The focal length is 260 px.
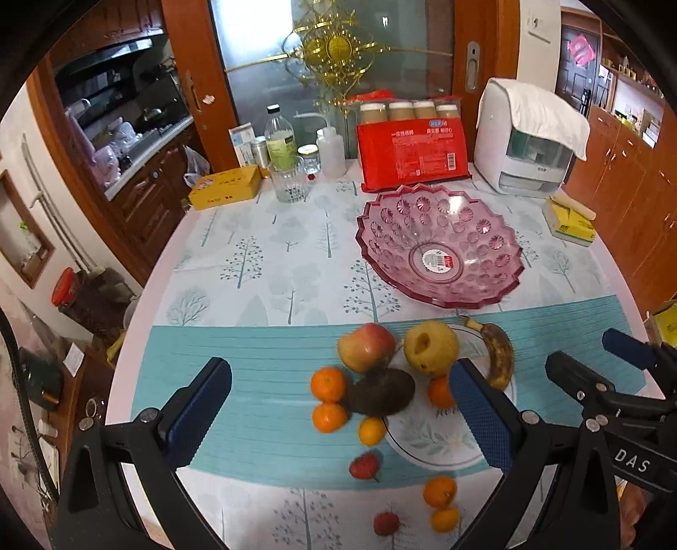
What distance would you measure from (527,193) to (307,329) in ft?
2.16

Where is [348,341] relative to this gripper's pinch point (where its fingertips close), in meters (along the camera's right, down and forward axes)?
(0.013, 0.030, 0.173)

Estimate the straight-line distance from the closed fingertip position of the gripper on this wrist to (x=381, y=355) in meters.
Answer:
0.18

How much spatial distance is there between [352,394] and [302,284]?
20.4cm

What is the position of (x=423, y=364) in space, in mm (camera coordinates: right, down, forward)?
(101, 90, 281)

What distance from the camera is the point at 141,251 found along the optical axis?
1.12 meters

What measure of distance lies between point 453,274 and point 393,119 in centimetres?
35.6

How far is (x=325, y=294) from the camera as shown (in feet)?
1.35

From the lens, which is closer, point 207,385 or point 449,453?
point 207,385

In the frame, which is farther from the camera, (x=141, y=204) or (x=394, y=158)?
(x=141, y=204)

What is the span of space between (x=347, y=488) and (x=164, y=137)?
77.08 inches

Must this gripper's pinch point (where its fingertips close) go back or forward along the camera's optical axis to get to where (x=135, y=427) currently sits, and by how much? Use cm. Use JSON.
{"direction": "back", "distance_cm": 7.5}

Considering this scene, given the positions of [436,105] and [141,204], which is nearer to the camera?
[436,105]

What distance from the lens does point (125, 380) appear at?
333 mm

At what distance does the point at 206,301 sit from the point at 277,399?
22.3 cm

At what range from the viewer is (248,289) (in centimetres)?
42.9

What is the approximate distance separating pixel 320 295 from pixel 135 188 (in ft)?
4.53

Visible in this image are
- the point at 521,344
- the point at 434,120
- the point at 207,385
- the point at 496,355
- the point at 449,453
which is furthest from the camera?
the point at 434,120

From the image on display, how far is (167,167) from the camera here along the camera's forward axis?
4.305 ft

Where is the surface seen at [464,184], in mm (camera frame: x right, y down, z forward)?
(327, -261, 571)

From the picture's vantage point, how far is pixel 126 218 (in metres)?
1.00

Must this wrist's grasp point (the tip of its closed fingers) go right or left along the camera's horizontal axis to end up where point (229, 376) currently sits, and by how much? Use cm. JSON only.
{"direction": "left", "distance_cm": 4.8}

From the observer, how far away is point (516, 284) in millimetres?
305

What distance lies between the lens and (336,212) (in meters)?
0.53

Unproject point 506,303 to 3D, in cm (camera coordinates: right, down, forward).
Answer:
(28.2, 2.8, 36.6)

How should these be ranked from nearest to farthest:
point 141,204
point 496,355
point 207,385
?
point 207,385, point 496,355, point 141,204

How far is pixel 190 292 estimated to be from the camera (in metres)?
0.44
